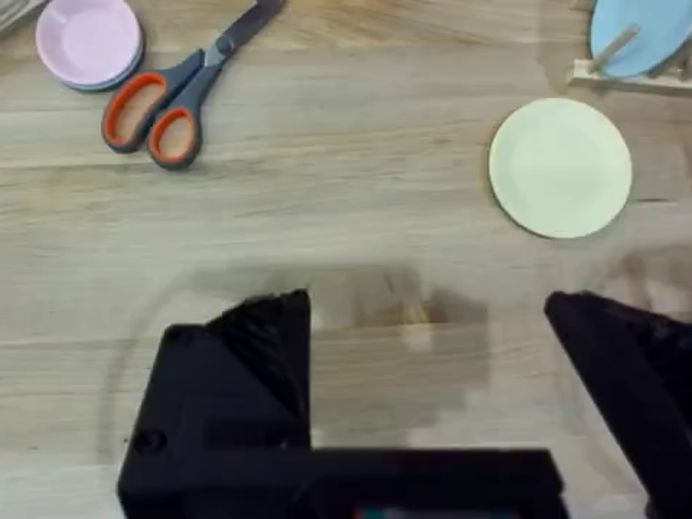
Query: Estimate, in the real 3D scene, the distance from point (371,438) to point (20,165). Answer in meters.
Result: 0.346 metres
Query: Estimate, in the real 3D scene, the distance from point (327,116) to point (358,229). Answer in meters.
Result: 0.097 metres
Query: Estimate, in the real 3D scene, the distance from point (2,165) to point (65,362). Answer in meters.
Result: 0.164 metres
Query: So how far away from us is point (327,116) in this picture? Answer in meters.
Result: 0.427 metres
